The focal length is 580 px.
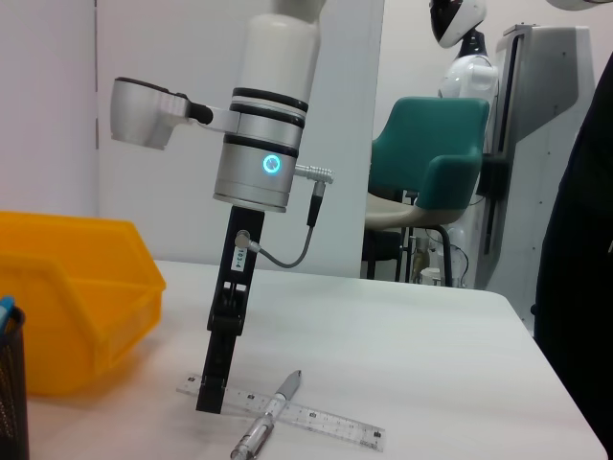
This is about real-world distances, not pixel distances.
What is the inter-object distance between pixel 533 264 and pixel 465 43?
0.801 m

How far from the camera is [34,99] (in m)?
0.704

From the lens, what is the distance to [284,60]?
0.370 m

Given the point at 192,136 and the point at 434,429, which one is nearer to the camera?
the point at 434,429

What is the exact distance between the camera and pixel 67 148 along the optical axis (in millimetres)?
791

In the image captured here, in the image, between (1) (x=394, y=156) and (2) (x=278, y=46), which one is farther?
(1) (x=394, y=156)

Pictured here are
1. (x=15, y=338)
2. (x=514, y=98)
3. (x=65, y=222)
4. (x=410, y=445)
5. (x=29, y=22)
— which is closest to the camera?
(x=15, y=338)

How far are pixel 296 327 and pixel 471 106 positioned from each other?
1147 millimetres

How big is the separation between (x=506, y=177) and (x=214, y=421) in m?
1.730

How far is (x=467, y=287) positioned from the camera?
210.8 centimetres

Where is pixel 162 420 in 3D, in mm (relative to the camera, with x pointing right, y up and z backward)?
(-104, -142, -445)

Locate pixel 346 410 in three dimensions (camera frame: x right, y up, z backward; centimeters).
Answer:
(3.8, -14.4, -47.2)

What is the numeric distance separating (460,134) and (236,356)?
1.238 m

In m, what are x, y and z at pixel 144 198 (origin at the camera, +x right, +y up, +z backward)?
(-0.233, 0.050, -0.878)

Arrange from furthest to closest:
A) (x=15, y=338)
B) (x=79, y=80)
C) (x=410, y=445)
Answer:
(x=79, y=80) > (x=410, y=445) > (x=15, y=338)

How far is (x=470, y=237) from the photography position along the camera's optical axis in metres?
2.100

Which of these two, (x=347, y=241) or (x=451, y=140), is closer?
(x=347, y=241)

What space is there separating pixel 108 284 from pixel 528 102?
1.684 m

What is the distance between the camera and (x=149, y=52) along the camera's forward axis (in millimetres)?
831

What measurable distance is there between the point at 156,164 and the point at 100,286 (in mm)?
337

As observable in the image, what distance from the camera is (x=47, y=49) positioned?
72.3cm

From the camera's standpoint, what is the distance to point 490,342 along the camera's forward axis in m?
0.631

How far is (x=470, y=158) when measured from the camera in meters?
1.446
